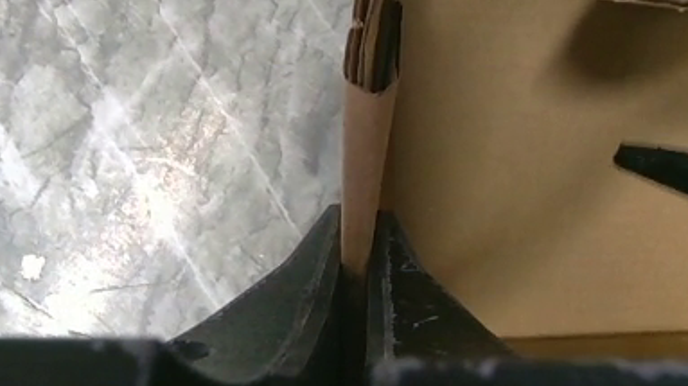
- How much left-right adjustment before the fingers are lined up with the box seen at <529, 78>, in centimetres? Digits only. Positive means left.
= -3.9
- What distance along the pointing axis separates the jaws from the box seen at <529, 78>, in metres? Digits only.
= 0.041
